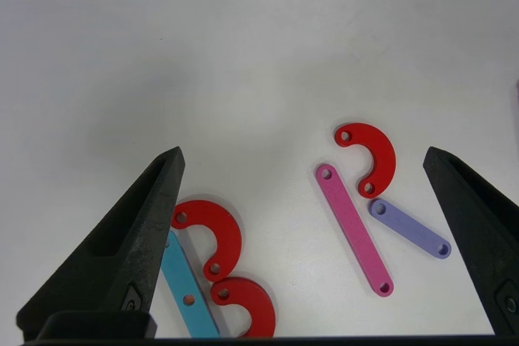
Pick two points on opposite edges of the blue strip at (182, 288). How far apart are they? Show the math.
Physical span ≈ 2.1 cm
Opposite edges: (172, 293), (197, 283)
Span in pixels = √((197 − 172)² + (293 − 283)²) = 27 px
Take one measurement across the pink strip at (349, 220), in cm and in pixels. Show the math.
Physical span ≈ 13.2 cm
Opposite edges: (321, 165), (387, 295)
Span in pixels = √((387 − 321)² + (295 − 165)²) = 146 px
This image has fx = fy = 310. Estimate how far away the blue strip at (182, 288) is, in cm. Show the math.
Distance from the camera = focal length × physical span / span in pixels = 310 × 2.1 / 27 = 24.1 cm
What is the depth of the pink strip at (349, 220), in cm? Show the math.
Distance from the camera = focal length × physical span / span in pixels = 310 × 13.2 / 146 = 28.0 cm
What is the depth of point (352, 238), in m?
0.273
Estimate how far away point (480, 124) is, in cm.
29.5
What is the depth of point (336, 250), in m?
0.275
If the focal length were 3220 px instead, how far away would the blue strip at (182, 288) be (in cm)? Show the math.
Distance from the camera = focal length × physical span / span in pixels = 3220 × 2.1 / 27 = 250.4 cm
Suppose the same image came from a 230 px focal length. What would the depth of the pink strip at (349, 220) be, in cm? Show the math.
Distance from the camera = focal length × physical span / span in pixels = 230 × 13.2 / 146 = 20.8 cm
